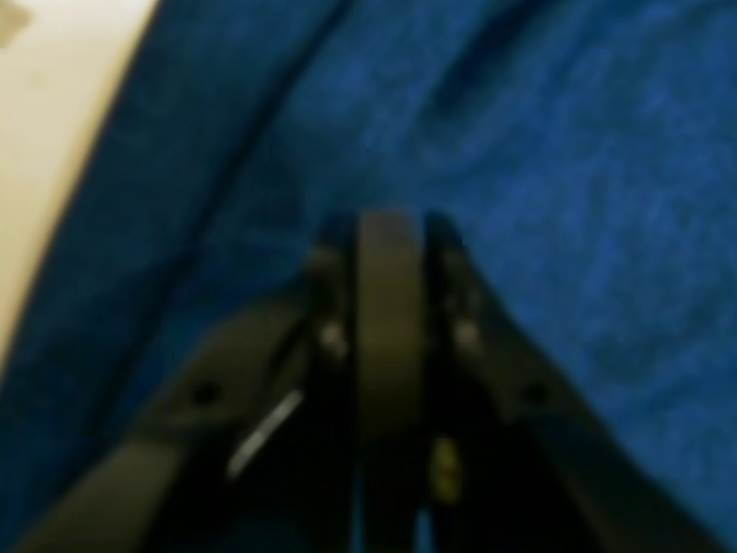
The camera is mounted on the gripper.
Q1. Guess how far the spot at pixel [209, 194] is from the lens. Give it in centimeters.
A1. 13.4 cm

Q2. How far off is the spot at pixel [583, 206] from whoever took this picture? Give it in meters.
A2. 0.148 m

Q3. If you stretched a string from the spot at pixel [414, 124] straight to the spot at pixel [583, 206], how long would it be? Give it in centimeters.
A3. 3.5 cm

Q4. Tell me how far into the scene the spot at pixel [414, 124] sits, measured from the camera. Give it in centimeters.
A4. 13.9 cm

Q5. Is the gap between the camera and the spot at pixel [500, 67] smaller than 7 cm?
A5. no

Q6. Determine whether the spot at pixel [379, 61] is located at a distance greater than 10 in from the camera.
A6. no

